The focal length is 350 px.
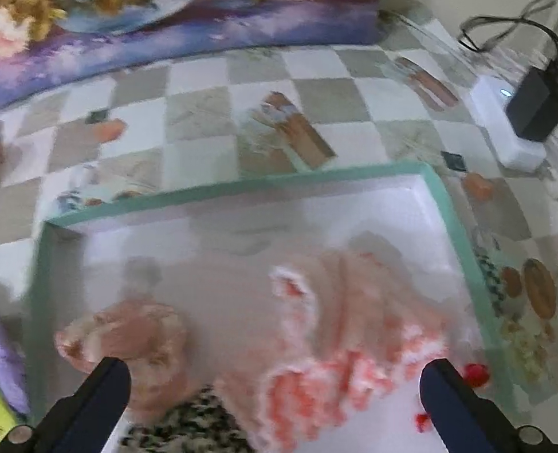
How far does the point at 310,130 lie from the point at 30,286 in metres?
0.251

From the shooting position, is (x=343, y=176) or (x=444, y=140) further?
(x=444, y=140)

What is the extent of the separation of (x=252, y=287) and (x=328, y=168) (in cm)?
11.6

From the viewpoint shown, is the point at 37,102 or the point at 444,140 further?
the point at 37,102

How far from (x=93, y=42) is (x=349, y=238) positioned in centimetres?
34.9

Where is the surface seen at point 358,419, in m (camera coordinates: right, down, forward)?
(0.049, 0.115, 0.185)

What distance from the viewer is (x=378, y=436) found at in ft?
0.590

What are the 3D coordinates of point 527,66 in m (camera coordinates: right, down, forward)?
(0.387, -0.260, 0.409)

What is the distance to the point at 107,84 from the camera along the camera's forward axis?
338mm

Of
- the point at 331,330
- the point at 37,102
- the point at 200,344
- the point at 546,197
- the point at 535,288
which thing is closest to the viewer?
the point at 331,330

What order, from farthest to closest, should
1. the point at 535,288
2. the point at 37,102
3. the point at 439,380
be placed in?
the point at 37,102 → the point at 535,288 → the point at 439,380

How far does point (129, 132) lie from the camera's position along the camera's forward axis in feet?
0.975

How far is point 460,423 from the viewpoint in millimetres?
71

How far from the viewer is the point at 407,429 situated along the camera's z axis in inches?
7.13

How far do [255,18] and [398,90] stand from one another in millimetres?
173

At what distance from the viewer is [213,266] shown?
0.762ft

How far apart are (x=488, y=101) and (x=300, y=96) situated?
20.4cm

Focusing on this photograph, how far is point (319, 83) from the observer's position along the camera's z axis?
12.96 inches

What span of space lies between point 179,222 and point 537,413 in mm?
308

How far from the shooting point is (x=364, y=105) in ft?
1.030

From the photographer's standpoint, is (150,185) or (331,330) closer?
(331,330)

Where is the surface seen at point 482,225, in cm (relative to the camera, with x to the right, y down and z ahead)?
(16.9, -0.4, 25.9)

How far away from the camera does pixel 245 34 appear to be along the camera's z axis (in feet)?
1.164
